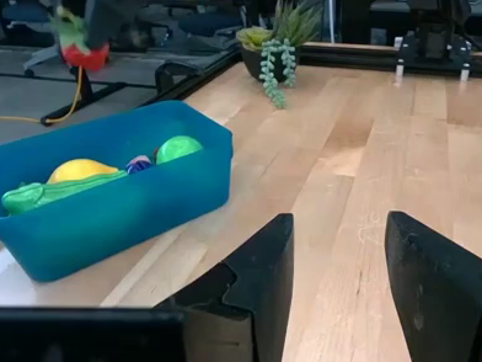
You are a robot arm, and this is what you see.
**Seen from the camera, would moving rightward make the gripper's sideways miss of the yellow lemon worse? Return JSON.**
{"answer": "yes"}

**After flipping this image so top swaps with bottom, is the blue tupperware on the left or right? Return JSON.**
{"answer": "left"}

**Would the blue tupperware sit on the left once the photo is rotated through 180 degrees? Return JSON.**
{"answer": "no"}

